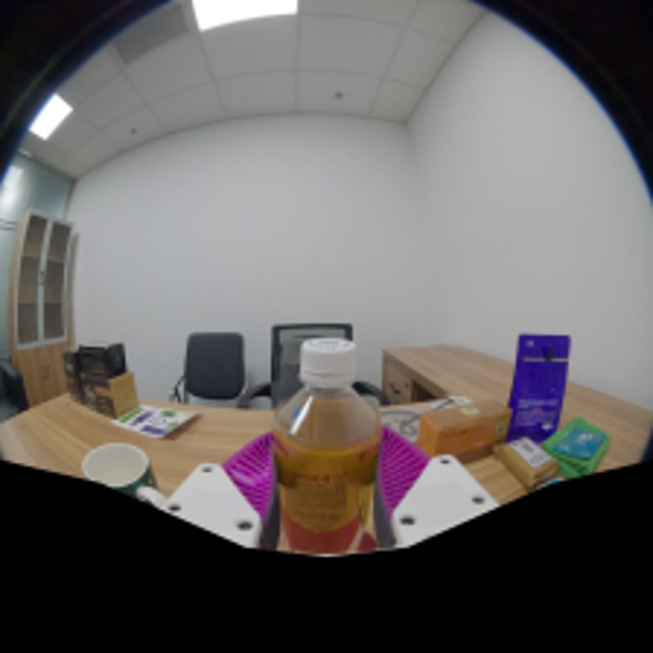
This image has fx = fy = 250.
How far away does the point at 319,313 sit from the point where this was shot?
1.6 metres

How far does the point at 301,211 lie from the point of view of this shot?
1.6 metres

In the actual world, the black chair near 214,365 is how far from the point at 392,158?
1.9 metres

